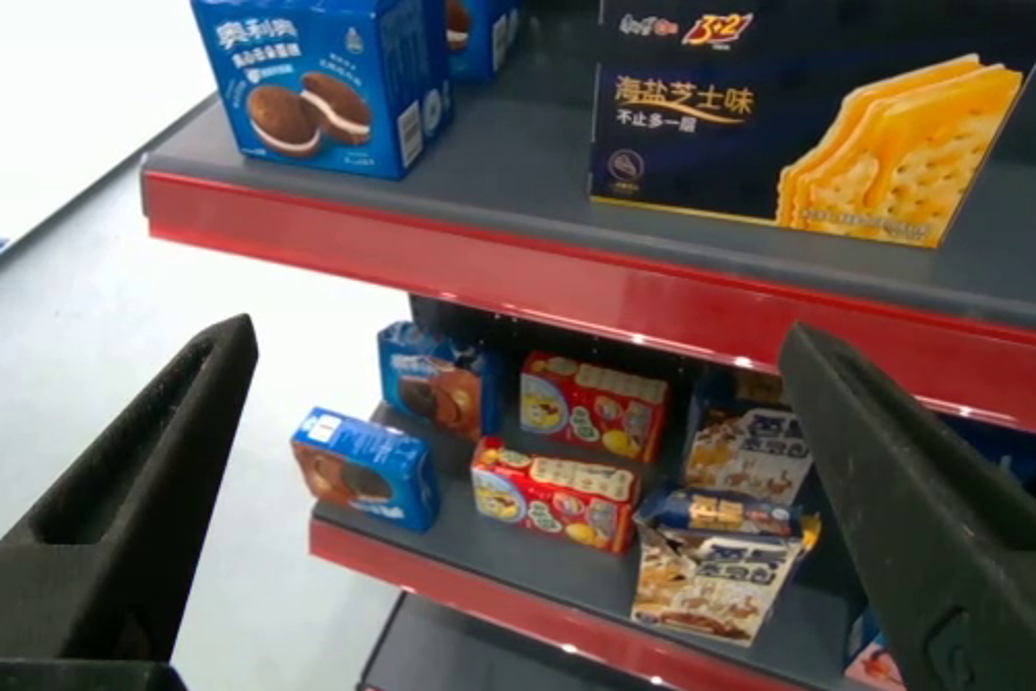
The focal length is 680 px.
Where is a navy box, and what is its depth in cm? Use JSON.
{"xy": [329, 64], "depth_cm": 32.6}
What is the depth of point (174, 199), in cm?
38.4
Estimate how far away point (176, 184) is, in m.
0.378
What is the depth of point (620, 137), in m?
0.311
